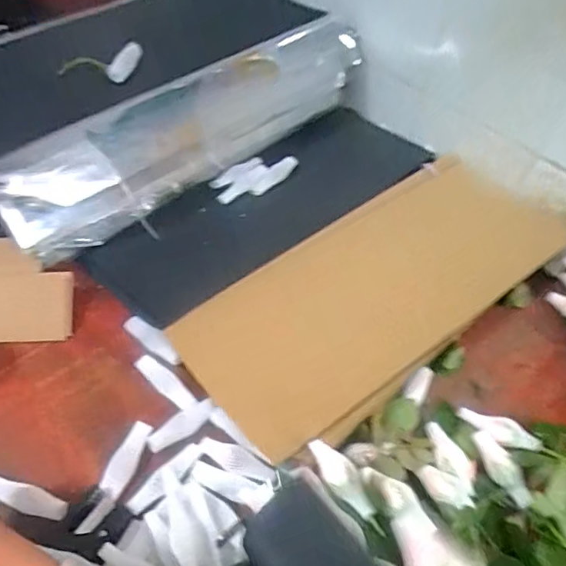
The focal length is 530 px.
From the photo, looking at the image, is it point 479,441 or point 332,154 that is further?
point 332,154

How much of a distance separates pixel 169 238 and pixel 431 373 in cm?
38.5

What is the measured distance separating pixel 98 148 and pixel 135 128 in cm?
5.3

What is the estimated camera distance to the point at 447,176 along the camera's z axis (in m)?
0.810

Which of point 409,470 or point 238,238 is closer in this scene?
point 409,470

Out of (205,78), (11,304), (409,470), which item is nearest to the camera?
(409,470)

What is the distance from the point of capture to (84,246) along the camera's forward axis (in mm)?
681

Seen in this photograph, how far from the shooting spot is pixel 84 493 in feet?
1.620

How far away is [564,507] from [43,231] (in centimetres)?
64.7

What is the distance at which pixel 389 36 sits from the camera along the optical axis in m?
0.850

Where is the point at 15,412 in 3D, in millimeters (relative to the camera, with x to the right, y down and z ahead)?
(-294, 143, 563)

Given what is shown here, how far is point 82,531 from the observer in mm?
462

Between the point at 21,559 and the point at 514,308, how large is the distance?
62.7 cm

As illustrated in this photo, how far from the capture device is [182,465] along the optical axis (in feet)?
1.720

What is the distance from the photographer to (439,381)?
0.610m

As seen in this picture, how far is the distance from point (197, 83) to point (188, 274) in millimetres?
259

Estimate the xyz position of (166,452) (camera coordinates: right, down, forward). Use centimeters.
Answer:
(-12.2, 17.8, 53.3)

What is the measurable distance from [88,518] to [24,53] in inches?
23.48

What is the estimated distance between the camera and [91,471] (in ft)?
1.681

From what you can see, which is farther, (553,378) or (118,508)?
(553,378)

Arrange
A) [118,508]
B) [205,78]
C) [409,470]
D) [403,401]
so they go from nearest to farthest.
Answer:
[118,508] → [409,470] → [403,401] → [205,78]

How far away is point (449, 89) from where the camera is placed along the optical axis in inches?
33.55

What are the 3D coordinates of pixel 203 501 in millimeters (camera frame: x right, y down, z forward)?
(-78, 212, 493)
